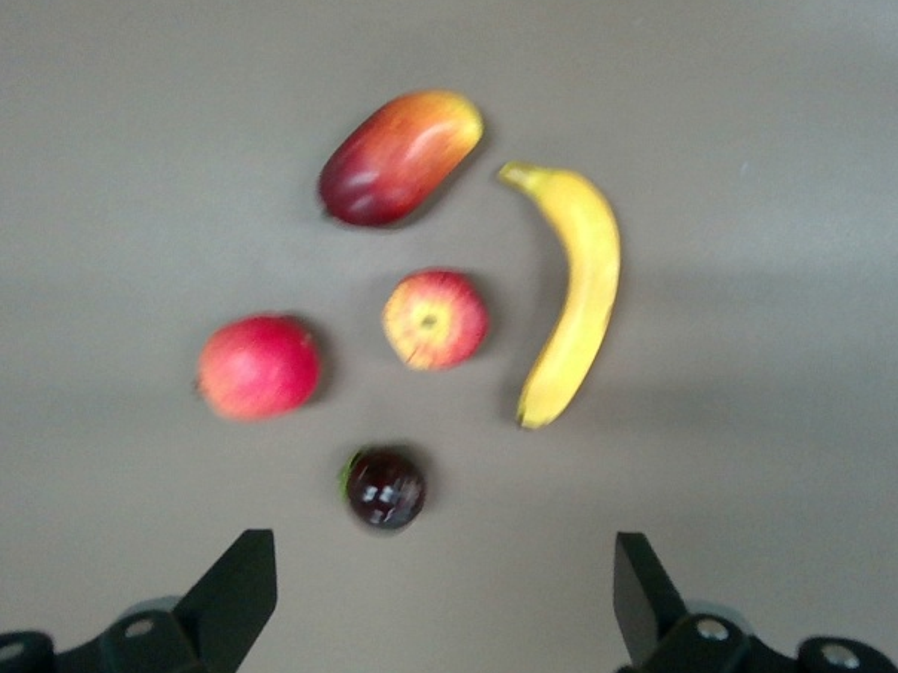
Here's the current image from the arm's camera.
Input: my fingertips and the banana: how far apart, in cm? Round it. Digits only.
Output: 29
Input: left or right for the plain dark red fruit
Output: left
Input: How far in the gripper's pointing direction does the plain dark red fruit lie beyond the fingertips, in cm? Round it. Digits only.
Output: 24
